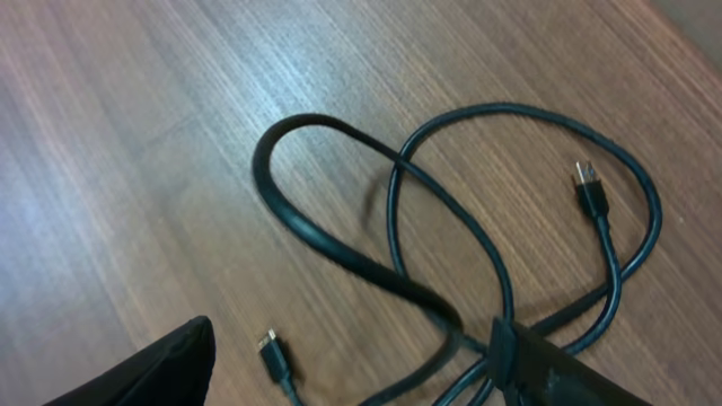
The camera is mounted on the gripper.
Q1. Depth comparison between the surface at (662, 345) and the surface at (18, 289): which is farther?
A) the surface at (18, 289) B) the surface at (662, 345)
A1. A) the surface at (18, 289)

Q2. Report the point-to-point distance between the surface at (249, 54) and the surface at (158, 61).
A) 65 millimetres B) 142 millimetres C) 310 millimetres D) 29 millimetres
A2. A) 65 millimetres

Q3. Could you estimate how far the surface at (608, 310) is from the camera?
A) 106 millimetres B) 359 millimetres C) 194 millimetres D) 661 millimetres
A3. C) 194 millimetres

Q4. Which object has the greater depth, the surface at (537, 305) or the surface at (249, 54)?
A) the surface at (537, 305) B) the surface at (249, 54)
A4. B) the surface at (249, 54)

